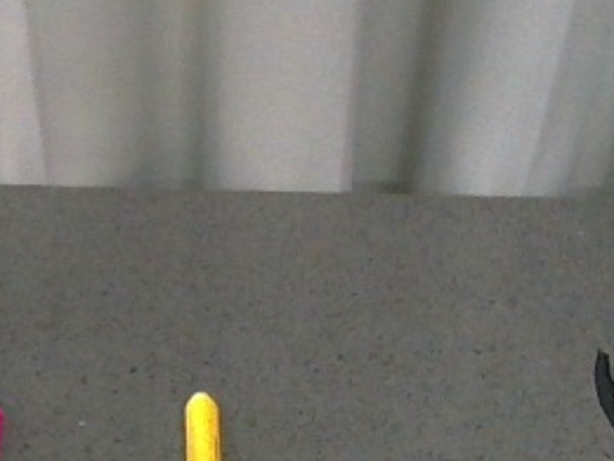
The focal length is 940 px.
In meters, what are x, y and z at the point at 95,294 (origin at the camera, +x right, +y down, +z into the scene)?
(-0.122, 0.037, 0.540)

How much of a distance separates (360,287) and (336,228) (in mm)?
60

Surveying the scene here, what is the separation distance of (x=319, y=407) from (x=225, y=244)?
0.143 metres

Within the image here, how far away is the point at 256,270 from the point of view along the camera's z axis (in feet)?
1.879

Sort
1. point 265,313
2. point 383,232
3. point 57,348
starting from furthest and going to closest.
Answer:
point 383,232, point 265,313, point 57,348

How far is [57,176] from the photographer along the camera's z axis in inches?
24.78

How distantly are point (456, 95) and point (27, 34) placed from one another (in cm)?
29.0

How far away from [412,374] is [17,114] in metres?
0.297

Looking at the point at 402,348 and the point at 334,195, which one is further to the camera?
the point at 334,195

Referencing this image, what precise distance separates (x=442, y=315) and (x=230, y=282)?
12.0cm

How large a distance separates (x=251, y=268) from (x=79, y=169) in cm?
15.2

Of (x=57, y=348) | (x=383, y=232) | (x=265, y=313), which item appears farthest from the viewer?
(x=383, y=232)

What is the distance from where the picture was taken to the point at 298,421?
475 mm

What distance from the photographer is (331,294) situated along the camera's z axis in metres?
0.561

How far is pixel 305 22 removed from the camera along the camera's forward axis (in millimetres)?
589

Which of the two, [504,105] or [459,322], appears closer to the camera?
[459,322]

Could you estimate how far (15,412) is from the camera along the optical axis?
1.502 ft

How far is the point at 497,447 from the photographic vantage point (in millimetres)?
476

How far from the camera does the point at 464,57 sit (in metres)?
0.638

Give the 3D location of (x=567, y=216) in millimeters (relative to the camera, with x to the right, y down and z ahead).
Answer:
(165, -11, 649)

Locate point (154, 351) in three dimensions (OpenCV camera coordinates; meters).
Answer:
(-0.082, 0.064, 0.506)

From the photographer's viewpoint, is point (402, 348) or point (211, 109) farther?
point (211, 109)

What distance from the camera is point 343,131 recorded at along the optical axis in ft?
2.087
